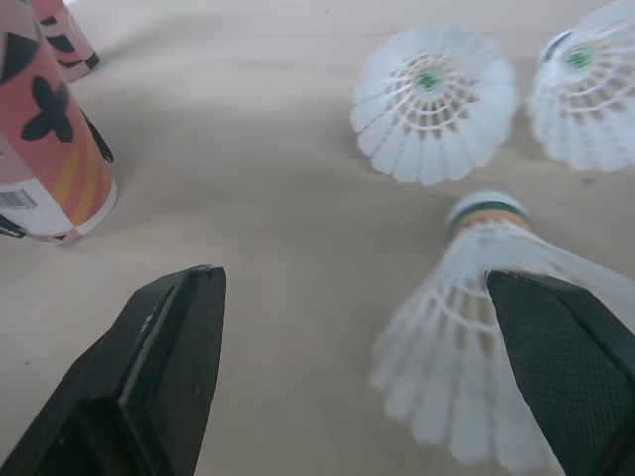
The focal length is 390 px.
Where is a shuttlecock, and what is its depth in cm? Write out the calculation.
Position in the image: (435, 96)
Endpoints: (354, 105), (517, 105)
Span in the image = 517 − 354 = 163 px
Actual span ≈ 8.0 cm
Depth = focal length × actual span / span in the image = 390 × 8.0 / 163 = 19.1 cm
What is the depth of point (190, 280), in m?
0.078
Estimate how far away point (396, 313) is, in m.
0.131
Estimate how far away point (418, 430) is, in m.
0.101
